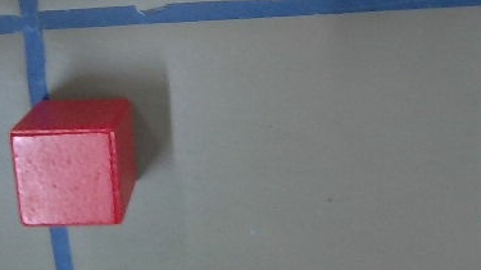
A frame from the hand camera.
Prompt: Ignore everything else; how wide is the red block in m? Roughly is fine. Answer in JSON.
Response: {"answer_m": 0.06}

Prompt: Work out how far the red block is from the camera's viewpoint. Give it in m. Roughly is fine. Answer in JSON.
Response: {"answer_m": 0.27}

